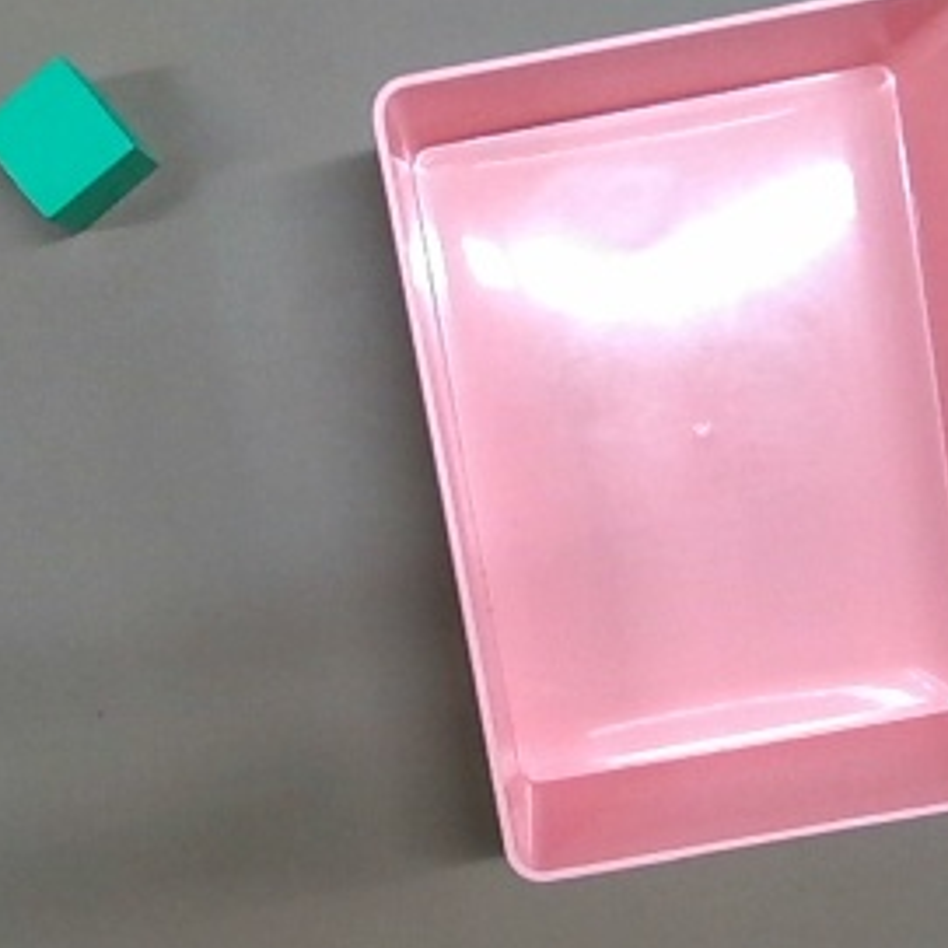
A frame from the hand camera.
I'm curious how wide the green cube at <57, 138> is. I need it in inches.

2.0in

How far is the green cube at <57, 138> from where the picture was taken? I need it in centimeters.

56.5cm

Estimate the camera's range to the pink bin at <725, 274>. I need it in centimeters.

61.1cm

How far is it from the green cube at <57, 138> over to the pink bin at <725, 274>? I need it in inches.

11.7in

